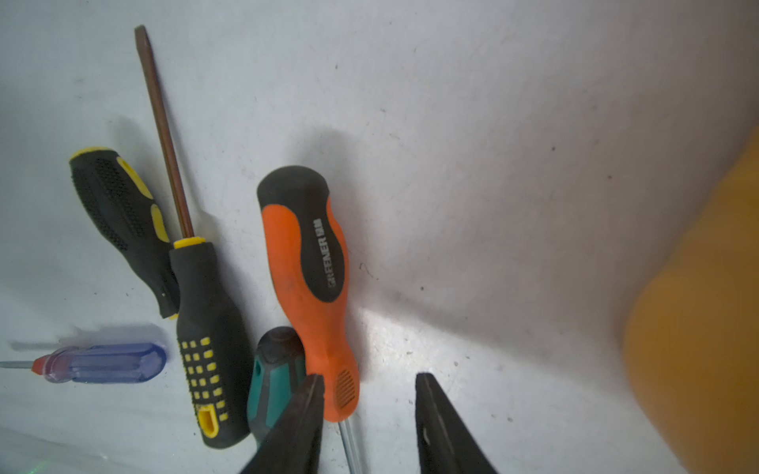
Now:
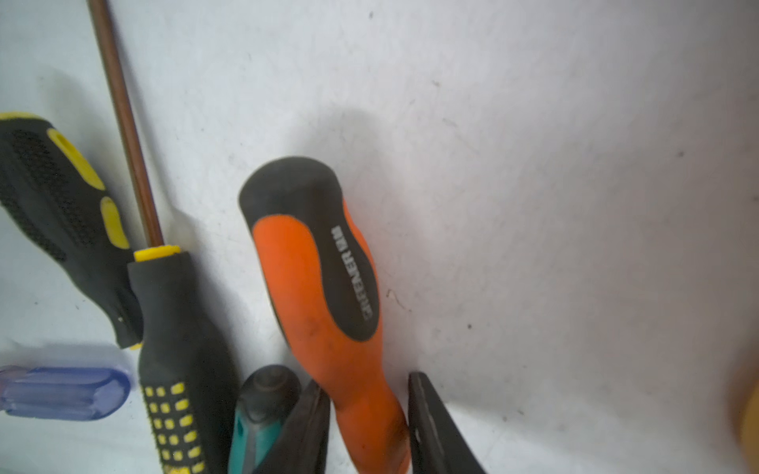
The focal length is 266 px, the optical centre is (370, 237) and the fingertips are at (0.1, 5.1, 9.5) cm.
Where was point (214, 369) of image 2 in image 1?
[232, 330]
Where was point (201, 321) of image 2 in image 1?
[222, 294]
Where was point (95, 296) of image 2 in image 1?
[145, 276]
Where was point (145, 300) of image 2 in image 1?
[181, 276]
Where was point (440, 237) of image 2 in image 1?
[394, 219]
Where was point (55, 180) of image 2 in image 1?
[122, 192]
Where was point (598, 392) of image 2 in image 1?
[523, 335]
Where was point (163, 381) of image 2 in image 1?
[194, 336]
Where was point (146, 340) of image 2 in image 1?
[182, 306]
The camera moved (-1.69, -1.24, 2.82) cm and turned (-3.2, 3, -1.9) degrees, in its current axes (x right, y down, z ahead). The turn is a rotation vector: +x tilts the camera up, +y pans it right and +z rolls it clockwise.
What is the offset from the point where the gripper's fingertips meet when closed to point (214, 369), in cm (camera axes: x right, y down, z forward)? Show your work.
Match in image 1: (232, 330)
Lens distortion: small
Corrected for the turn = (232, 330) rotated by (3.2, -3, 1.9) degrees = (214, 311)
Shift in y = 311 − 369 = -58 px
Pixels from centre = 311 − 237 = 74 px
Depth = (focal length × move down − pixels from centre × move ahead) / shift = (266 × (-1.24) − 74 × 2.82) / (-58) = (-329.84 − 208.68) / (-58) = -538.52 / (-58) = 9.3 cm
Right of the camera ≈ -5.5 cm
Down from the camera ≈ 4.3 cm
From the fingertips = (right, down, depth) − fingertips = (-5.5, 4.3, 9.3) − (0.1, 5.1, 9.5) = (-5.6, -0.8, -0.2) cm
If I closed now, would that point be between the fingertips? no
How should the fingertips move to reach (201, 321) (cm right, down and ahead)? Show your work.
Match in image 1: (222, 294)
Lens distortion: small
Corrected for the turn = (222, 294) rotated by (3.2, -3, 1.9) degrees = (203, 275)
Shift in y = 275 − 321 = -46 px
Pixels from centre = 275 − 237 = 38 px
Depth = (focal length × move down − pixels from centre × move ahead) / shift = (266 × (-1.24) − 38 × 2.82) / (-46) = (-329.84 − 107.16) / (-46) = -437 / (-46) = 9.5 cm
Right of the camera ≈ -6.0 cm
Down from the camera ≈ 2.8 cm
From the fingertips = (right, down, depth) − fingertips = (-6.0, 2.8, 9.5) − (0.1, 5.1, 9.5) = (-6.1, -2.3, 0.0) cm
If I closed now, would that point be between the fingertips? no
